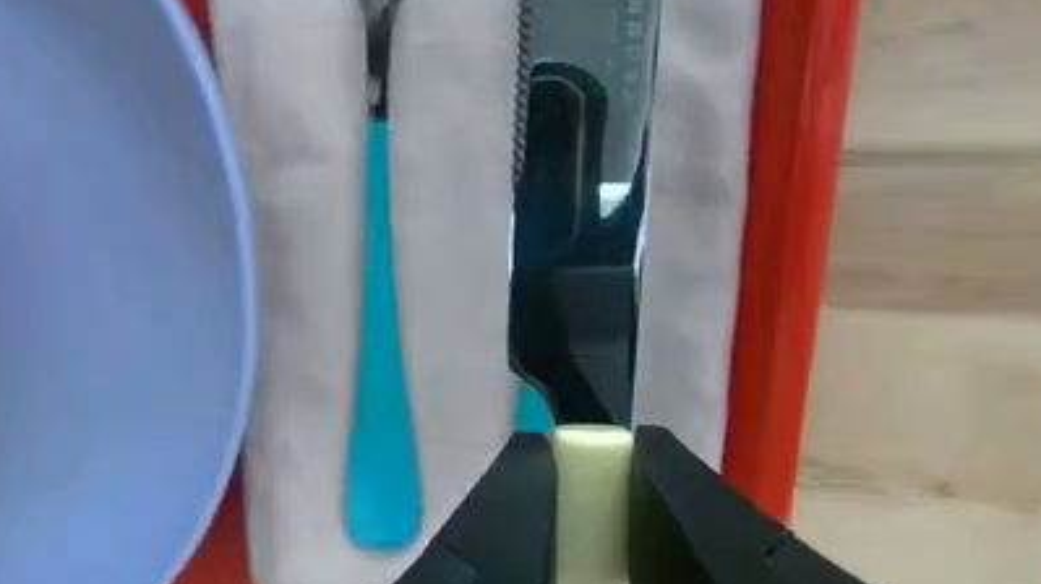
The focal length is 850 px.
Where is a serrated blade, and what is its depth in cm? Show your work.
Position in the image: (583, 61)
Opposite edges: (518, 132), (649, 137)
Size in pixels = sqrt((649 - 518)**2 + (137 - 132)**2) = 131 px
Real size ~ 1.5 cm
Depth = focal length * real size / size in pixels = 850 * 1.5 / 131 = 9.7 cm
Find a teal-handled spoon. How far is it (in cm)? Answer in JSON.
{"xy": [374, 241], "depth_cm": 20.6}
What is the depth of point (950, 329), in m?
0.21
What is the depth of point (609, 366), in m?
0.10
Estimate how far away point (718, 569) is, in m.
0.07
